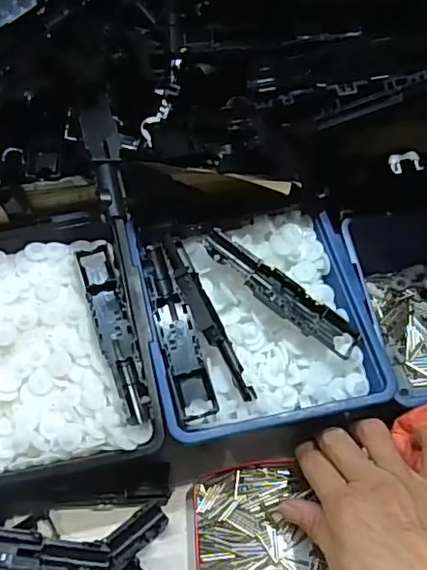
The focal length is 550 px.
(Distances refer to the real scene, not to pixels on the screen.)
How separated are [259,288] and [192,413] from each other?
9.4 cm

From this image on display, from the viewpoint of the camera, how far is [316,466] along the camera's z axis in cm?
34.4

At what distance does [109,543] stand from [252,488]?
0.09 m

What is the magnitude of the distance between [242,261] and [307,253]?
0.05 m

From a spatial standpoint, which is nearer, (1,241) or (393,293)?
(1,241)

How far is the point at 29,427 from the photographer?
33.0 cm

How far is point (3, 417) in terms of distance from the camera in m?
0.34

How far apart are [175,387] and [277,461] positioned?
0.301ft

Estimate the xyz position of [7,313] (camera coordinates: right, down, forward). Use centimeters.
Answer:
(-13.2, 1.8, 35.0)

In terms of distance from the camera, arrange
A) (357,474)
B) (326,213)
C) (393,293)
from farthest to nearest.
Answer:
(393,293)
(326,213)
(357,474)

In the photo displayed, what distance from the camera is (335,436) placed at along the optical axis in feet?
1.12

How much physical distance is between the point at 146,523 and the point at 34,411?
0.10 meters

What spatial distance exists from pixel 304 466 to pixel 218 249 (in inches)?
5.84

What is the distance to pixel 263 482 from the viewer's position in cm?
36.7

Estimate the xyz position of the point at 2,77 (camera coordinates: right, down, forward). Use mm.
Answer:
(-133, -130, 335)

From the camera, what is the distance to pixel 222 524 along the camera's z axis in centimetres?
35.2

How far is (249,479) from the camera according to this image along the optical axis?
36.7cm

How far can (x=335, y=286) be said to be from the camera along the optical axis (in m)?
0.39

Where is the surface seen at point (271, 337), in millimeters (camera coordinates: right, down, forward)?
(39, 35, 382)

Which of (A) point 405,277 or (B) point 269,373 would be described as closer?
(B) point 269,373

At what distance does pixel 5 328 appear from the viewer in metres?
0.35

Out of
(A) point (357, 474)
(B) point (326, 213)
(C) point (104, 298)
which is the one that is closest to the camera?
(A) point (357, 474)

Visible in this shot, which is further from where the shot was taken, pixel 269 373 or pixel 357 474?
pixel 269 373
